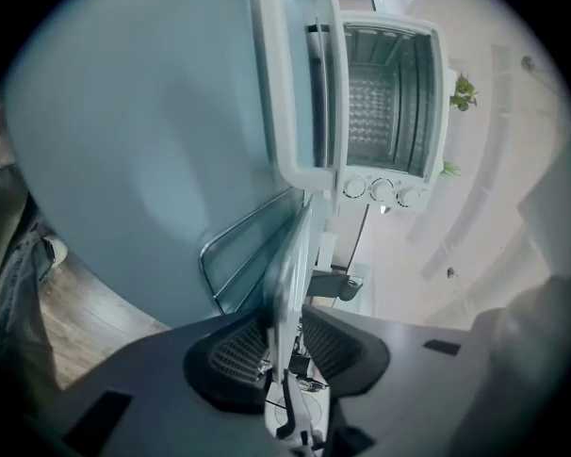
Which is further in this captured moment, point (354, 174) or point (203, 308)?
point (354, 174)

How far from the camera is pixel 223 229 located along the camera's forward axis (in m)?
0.08

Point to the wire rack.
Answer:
[226, 251]

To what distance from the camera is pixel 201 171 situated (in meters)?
0.06

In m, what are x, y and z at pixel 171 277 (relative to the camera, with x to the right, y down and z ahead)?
(-0.053, 0.023, 0.054)

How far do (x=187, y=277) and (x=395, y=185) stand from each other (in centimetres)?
36.5

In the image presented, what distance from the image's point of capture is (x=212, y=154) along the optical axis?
6.7 cm

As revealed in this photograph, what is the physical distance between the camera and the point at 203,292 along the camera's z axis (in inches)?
2.85

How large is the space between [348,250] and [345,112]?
107.9 cm

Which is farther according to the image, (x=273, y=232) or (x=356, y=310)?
(x=356, y=310)

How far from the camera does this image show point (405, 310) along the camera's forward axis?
2.33m

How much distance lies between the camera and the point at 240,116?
3.07 inches

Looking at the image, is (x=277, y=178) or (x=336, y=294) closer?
(x=277, y=178)

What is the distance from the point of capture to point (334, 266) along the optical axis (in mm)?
1174

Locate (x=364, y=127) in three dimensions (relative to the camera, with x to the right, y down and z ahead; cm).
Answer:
(26.3, -34.0, 39.1)

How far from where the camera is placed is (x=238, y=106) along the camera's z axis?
0.07 meters

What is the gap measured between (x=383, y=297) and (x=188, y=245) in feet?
12.88

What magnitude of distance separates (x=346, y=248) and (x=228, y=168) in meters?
1.08
